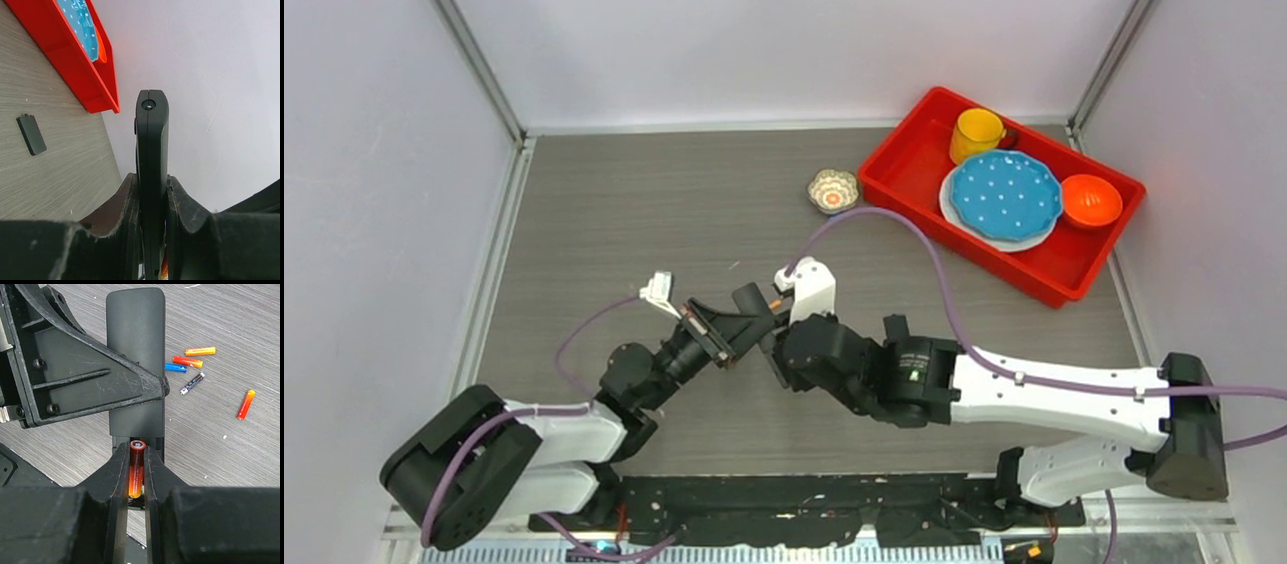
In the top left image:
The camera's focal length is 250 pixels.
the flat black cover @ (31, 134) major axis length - 6 centimetres
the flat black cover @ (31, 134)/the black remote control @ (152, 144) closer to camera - the black remote control
